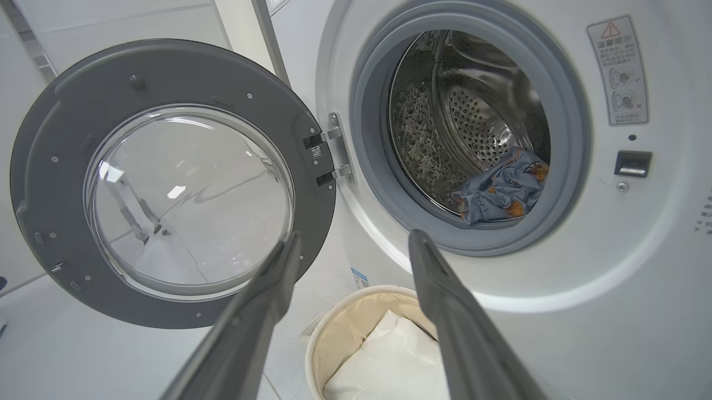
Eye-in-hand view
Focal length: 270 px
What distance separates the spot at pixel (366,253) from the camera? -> 64 centimetres.
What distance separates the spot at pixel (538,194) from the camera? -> 46 centimetres.
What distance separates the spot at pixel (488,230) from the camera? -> 44 centimetres.
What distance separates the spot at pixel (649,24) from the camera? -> 18 centimetres.
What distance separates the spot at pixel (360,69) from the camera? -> 41 centimetres.
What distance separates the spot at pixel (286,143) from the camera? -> 47 centimetres.
